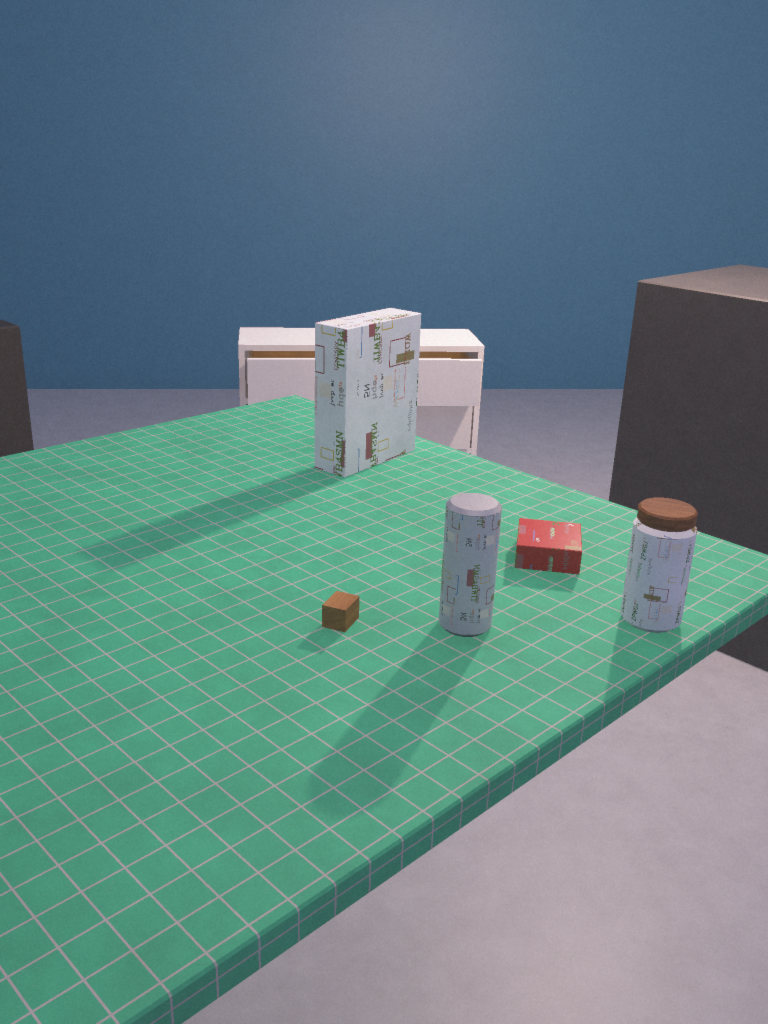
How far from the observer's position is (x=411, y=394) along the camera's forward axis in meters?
1.396

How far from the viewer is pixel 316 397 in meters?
1.312

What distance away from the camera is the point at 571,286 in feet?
14.781

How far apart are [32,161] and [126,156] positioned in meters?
0.393

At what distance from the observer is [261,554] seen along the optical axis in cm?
108.2

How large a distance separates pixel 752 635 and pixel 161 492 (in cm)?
161.5

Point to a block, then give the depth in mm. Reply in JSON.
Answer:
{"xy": [340, 611], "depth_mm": 917}

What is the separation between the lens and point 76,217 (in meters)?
4.122

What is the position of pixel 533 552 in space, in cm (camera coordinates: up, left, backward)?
(-4.5, -16.8, -106.0)

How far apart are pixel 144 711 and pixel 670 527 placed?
1.666 feet

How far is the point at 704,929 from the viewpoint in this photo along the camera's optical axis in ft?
5.068

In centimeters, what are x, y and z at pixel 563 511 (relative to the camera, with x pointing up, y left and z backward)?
(0.1, -23.4, -123.3)

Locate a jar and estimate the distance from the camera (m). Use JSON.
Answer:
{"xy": [659, 564], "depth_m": 0.910}

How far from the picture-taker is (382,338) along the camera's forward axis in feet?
4.286

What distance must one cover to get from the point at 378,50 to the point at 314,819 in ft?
13.078

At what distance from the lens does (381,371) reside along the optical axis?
1324 mm

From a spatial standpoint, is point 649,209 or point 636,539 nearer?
point 636,539

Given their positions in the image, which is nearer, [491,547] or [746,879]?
[491,547]

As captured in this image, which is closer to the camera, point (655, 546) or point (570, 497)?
point (655, 546)
